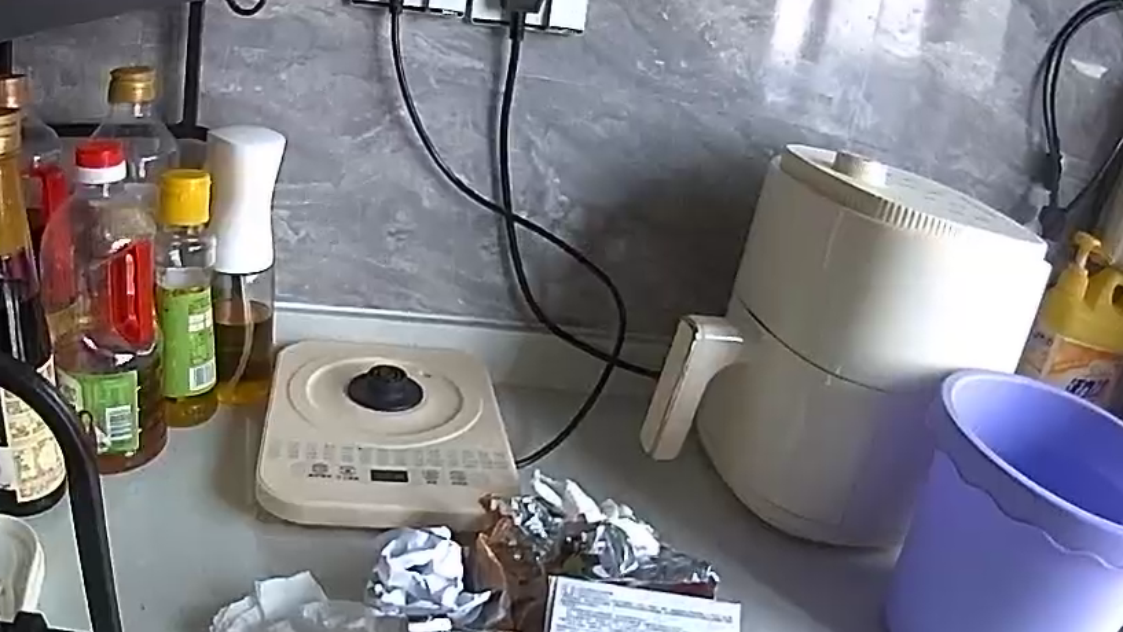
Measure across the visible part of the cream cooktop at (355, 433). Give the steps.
Real size ≈ 17.2 cm
Edges: (263, 431), (507, 438)
Apparent size = √((507 − 263)² + (438 − 431)²) = 244 px
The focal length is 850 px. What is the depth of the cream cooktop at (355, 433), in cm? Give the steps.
Depth = focal length × real size / apparent size = 850 × 17.2 / 244 = 59.9 cm
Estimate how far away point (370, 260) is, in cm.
68.3
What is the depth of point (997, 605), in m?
0.41
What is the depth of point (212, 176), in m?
0.56
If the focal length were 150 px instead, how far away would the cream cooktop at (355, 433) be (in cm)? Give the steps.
Depth = focal length × real size / apparent size = 150 × 17.2 / 244 = 10.6 cm
